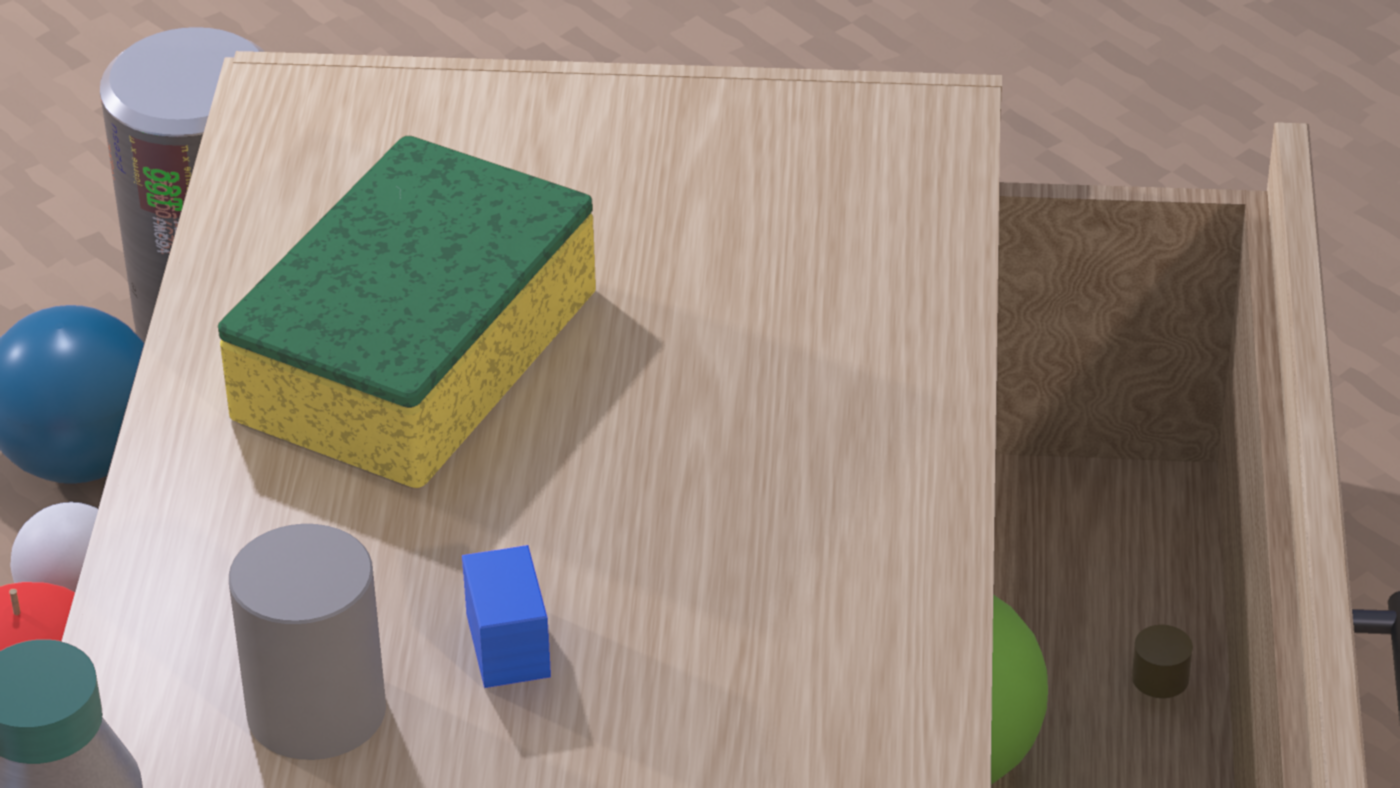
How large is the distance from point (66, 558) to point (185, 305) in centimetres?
14.7

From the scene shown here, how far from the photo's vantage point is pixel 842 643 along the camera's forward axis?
3.597 ft

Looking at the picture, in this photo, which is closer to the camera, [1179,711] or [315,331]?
[315,331]

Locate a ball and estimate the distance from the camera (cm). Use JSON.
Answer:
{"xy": [66, 391], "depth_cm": 136.0}

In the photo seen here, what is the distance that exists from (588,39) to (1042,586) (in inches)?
15.43

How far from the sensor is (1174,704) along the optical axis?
129.9 cm

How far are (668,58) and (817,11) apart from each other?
0.240 ft

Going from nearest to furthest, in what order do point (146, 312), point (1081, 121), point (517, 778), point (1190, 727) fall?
point (517, 778)
point (1190, 727)
point (146, 312)
point (1081, 121)

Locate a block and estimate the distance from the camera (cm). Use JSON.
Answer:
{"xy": [506, 616], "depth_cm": 107.0}

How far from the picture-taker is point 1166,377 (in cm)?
136.7

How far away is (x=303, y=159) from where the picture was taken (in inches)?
50.20

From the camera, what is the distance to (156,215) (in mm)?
1402

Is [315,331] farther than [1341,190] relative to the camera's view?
No

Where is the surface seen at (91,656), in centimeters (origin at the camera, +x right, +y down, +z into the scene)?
(-17.9, 7.7, 109.6)

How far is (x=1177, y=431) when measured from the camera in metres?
1.38

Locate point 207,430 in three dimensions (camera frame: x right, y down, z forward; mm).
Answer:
(-155, 11, 1171)

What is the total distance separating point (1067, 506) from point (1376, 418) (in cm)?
13.6

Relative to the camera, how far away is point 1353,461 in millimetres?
1406

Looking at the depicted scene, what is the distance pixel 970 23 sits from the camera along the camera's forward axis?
162.1 cm
